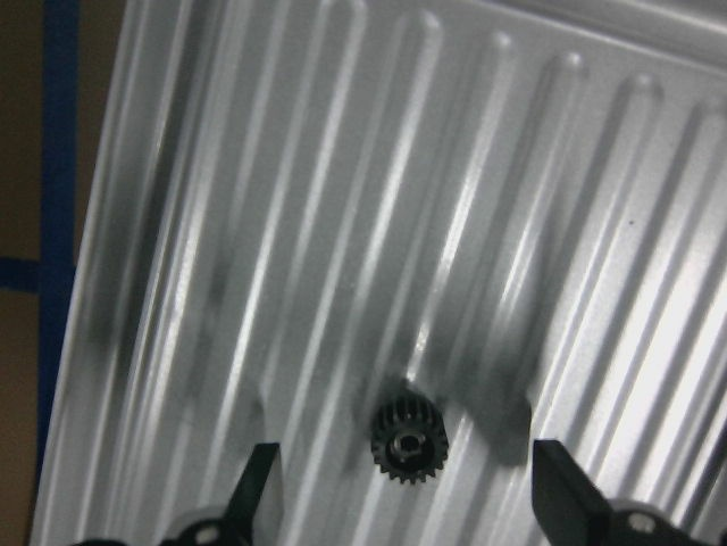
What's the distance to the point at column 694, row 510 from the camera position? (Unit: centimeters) Around 15.6 centimeters.
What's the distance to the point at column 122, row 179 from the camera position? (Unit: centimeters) Around 14.5 centimeters.
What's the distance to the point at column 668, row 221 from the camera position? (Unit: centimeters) Around 14.3 centimeters.
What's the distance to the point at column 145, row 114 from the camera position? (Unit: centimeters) Around 14.2 centimeters.
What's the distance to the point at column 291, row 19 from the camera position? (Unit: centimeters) Around 13.8 centimeters.
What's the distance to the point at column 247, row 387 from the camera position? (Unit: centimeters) Around 15.6 centimeters.
